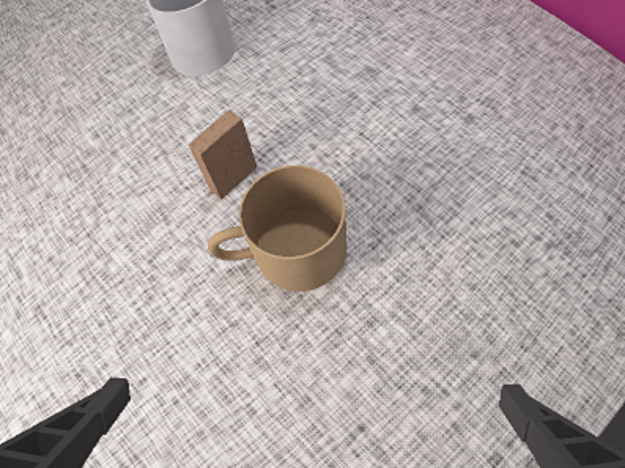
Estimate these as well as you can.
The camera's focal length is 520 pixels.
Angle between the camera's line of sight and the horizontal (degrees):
63°
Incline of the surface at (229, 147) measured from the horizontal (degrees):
90°
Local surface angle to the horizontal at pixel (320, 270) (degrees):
90°
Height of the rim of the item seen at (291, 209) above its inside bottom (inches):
3.0in
